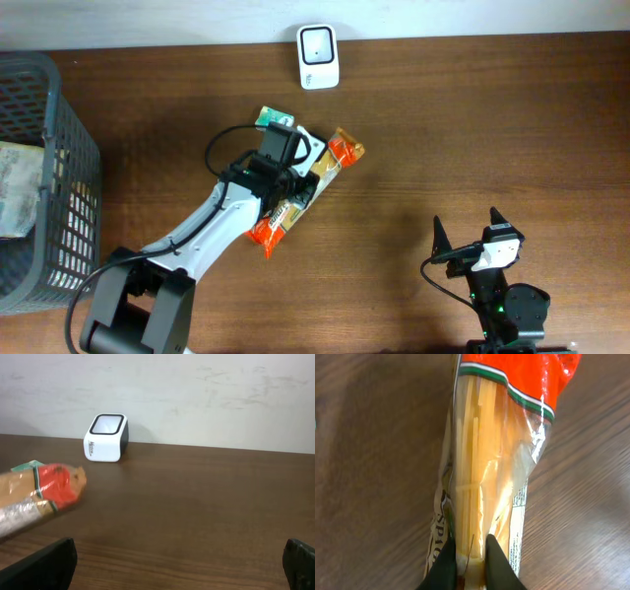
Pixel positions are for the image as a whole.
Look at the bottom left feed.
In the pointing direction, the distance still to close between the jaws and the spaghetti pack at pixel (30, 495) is 0.184 metres.
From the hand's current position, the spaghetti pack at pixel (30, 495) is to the left.
